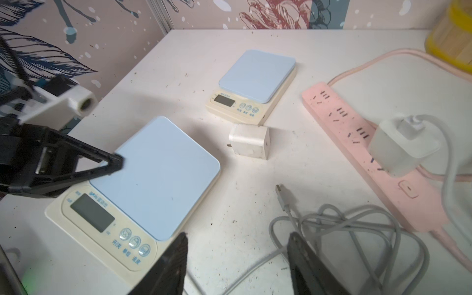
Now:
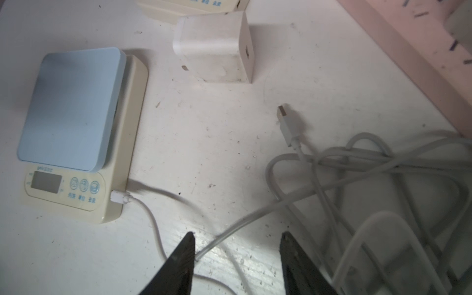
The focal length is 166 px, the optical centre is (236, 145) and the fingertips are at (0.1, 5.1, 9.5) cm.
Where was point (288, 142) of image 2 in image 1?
[282, 208]
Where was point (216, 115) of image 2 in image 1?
[243, 175]
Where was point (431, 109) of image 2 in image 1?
[371, 191]
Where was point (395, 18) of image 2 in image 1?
[344, 142]
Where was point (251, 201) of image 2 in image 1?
[260, 236]
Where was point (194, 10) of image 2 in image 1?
[239, 116]
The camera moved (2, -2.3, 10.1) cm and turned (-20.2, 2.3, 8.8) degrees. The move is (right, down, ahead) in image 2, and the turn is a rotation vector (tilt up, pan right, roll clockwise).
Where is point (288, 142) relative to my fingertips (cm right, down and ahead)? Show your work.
In image 1: (282, 208)
Lens distortion: small, but non-square pixels can throw off triangulation
Depth by eye ≈ 14.2 cm
Right of the camera = (x − centre x) × depth ÷ focal length = (288 − 236) × 14.2 ÷ 166 = 4.4 cm
Down from the camera = (y − centre y) × depth ÷ focal length = (142 − 145) × 14.2 ÷ 166 = -0.3 cm
From the fingertips = (right, down, depth) − fingertips = (4.4, -0.3, 14.2) − (0.1, 5.1, 9.5) = (4.3, -5.4, 4.7) cm
Would the fingertips close on that exact spot? no
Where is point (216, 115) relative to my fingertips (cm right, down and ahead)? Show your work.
In image 1: (243, 175)
Lens distortion: small
Without the rotation = (243, 175) rotated by (20.2, -2.3, -8.8) degrees = (236, 115)
Disparity in x = 236 − 216 = 20 px
Pixels from centre = 236 − 236 = 0 px
Depth = (focal length × move right − pixels from centre × move ahead) ÷ disparity = (166 × 2 − 0 × 10.1) ÷ 20 = (332 − 0) ÷ 20 = 332 ÷ 20 = 16.6 cm
Right of the camera ≈ -2.0 cm
Down from the camera ≈ -2.8 cm
From the fingertips = (right, down, depth) − fingertips = (-2.0, -2.8, 16.6) − (0.1, 5.1, 9.5) = (-2.1, -7.9, 7.1) cm
Would the fingertips close on that exact spot? no
